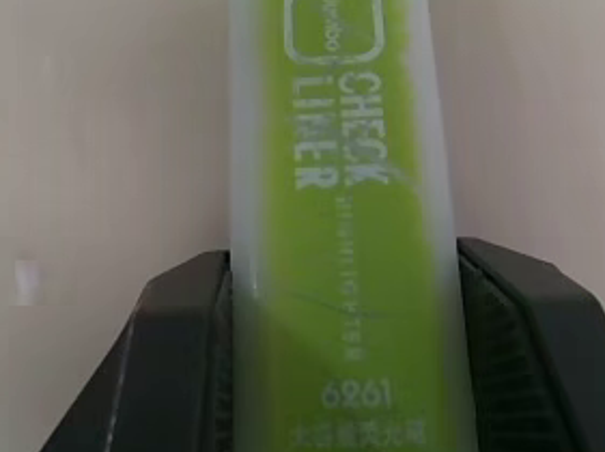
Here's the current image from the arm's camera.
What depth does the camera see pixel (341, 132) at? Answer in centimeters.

8.9 cm.

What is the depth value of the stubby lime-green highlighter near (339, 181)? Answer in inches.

It's roughly 3.4 in from the lens.

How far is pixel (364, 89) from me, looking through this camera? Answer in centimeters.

9.1 cm from the camera.

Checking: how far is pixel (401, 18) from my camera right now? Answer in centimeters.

That's 9.4 cm.

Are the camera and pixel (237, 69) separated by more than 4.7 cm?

Yes

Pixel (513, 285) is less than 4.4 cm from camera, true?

No

